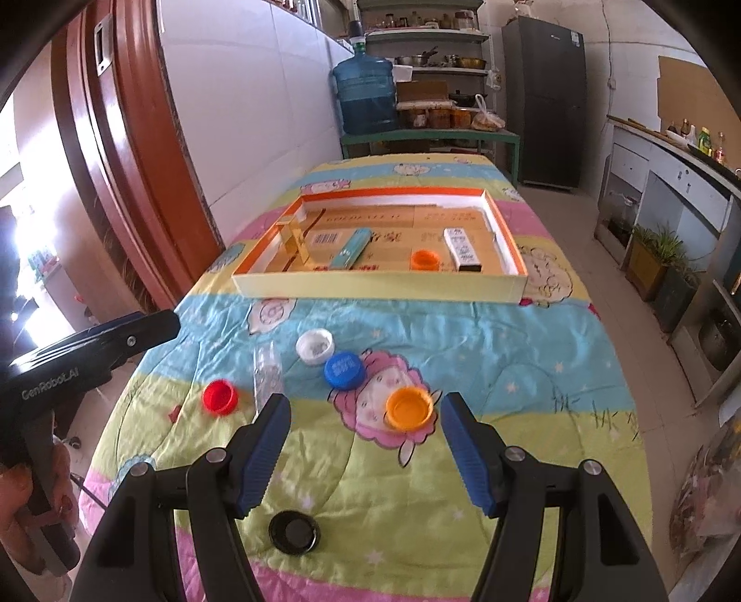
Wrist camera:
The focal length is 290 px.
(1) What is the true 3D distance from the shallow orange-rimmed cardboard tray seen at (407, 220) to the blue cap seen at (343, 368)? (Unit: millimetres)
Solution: 260 mm
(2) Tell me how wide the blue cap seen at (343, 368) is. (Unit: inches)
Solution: 1 in
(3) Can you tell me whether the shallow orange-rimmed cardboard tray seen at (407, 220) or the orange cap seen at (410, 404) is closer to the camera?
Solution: the orange cap
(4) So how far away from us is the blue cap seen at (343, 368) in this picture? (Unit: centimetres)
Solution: 21 cm
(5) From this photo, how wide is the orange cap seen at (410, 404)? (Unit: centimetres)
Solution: 3 cm
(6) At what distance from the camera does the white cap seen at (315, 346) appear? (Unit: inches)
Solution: 9 in
